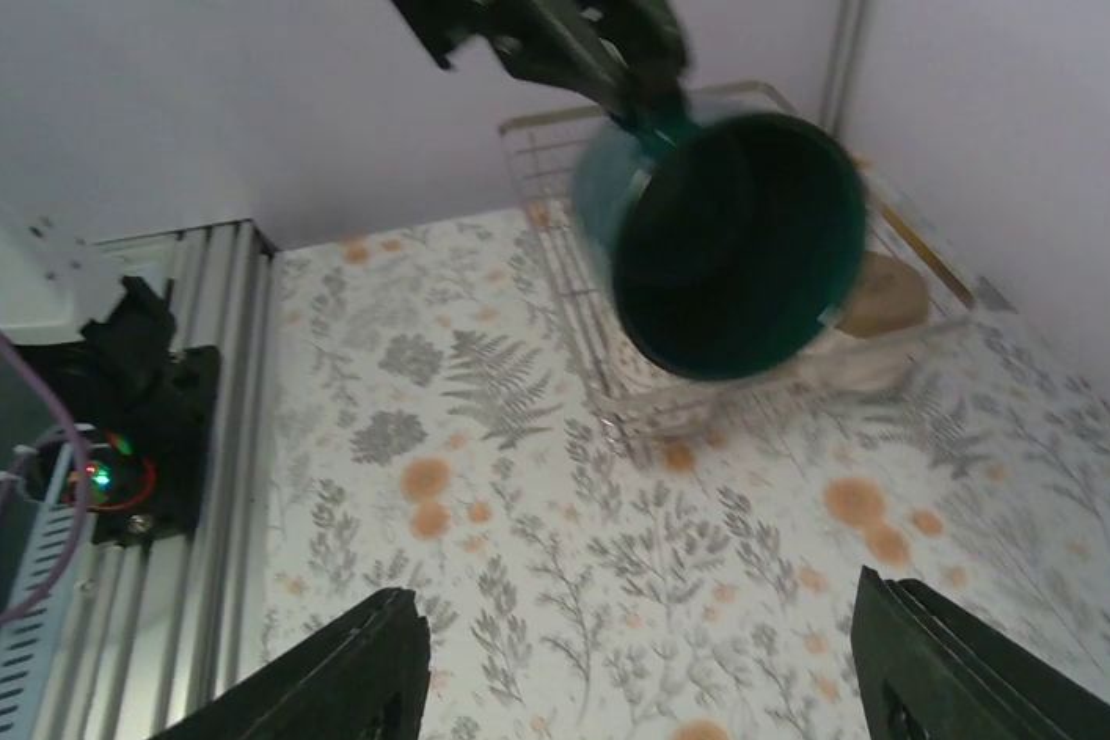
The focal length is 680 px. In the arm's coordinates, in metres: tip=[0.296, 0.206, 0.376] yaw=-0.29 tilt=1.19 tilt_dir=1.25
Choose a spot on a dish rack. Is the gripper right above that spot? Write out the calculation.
Dish rack: pixel (682, 409)
Spot straight below the gripper: below the image
Error right in the image ≈ 0.033 m
Error up in the image ≈ 0.295 m
Image right, in the arm's axes = (cos(yaw), sin(yaw)) = (cos(-0.29), sin(-0.29)) = (0.958, -0.286)
Image up, in the arm's axes = (-sin(yaw), cos(yaw)) = (0.286, 0.958)
Move = error right × image right + error up × image up = 0.033 × (0.958, -0.286) + 0.295 × (0.286, 0.958) = (0.116, 0.273) m
Target = tip + move = (0.296, 0.206) + (0.116, 0.273) = (0.412, 0.479) m
Distance to move = √(0.116² + 0.273²) = 0.297 m
Lined up (within 0.02 m)? 0.297 ≥ 0.02, so no
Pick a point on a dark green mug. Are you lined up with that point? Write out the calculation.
Dark green mug: pixel (719, 192)
Spot straight below the gripper: below the image
Error right in the image ≈ 0.027 m
Error up in the image ≈ 0.189 m
Image right, in the arm's axes = (cos(yaw), sin(yaw)) = (cos(-0.29), sin(-0.29)) = (0.958, -0.286)
Image up, in the arm's axes = (-sin(yaw), cos(yaw)) = (0.286, 0.958)
Move = error right × image right + error up × image up = 0.027 × (0.958, -0.286) + 0.189 × (0.286, 0.958) = (0.080, 0.173) m
Target = tip + move = (0.296, 0.206) + (0.080, 0.173) = (0.376, 0.379) m
Distance to move = √(0.080² + 0.173²) = 0.191 m
Lined up (within 0.02 m)? 0.191 ≥ 0.02, so no
